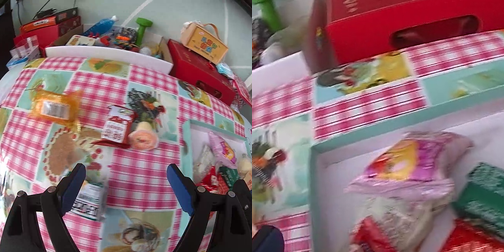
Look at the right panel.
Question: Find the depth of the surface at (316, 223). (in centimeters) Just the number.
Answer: 21.5

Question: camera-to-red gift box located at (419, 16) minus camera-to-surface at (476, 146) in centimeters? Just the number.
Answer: 17.8

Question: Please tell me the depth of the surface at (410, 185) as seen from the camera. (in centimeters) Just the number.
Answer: 17.1

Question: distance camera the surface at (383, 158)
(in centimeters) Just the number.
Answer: 18.8

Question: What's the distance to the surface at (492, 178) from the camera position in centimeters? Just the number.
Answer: 19.1

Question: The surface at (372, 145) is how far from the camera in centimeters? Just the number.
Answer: 27.1

